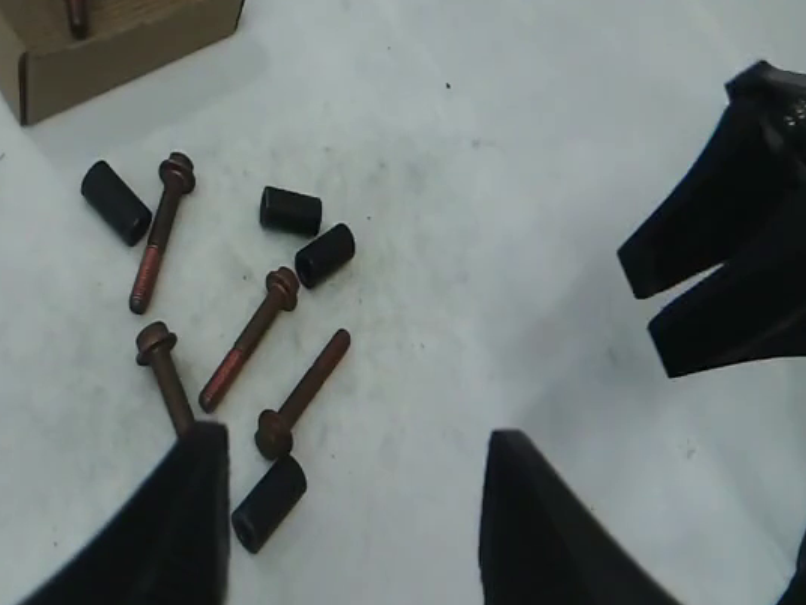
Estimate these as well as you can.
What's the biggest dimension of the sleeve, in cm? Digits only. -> 3
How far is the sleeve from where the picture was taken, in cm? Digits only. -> 28
